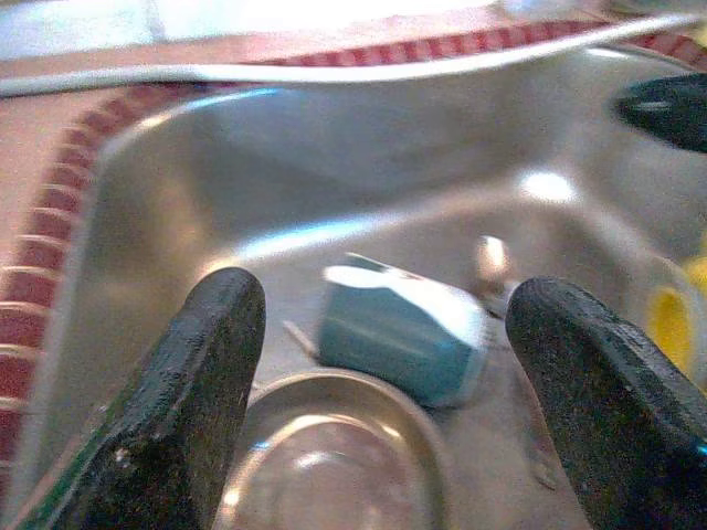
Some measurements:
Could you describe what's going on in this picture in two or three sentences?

Two dark gripper fingers reach into a metal sink that holds a teal object lying on its side, a round shiny metal dish and what looks like some cutlery. Something yellow is at the right edge, and a pale hose or cable runs along the back of the sink. The sink is bordered by a strip of small dark red tiles, and the picture is a bit blurry.

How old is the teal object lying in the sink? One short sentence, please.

I can't tell its age from the photo.

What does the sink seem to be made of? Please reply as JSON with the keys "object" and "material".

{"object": "sink", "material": "metal, probably stainless steel"}

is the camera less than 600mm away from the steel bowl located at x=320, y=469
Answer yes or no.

Yes

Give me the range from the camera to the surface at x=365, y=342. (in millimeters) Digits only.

263

